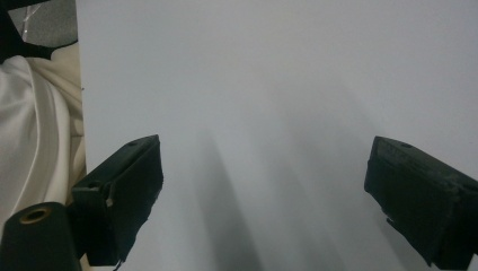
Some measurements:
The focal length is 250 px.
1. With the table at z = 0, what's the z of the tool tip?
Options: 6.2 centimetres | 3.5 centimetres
3.5 centimetres
